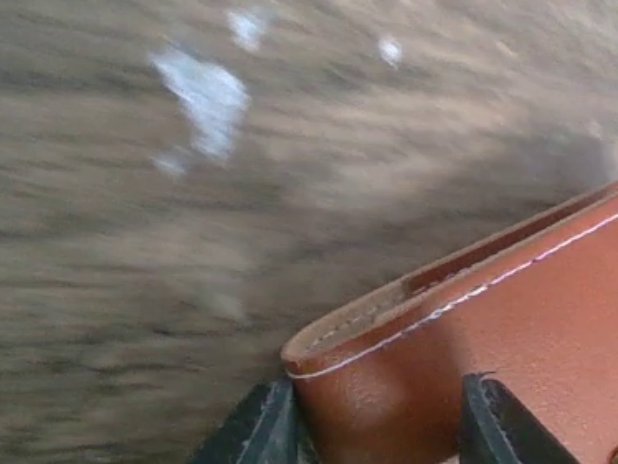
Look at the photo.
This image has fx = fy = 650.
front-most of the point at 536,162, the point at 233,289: The point at 233,289.
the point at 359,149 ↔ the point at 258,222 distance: 21 millimeters.
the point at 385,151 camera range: 106 millimeters.
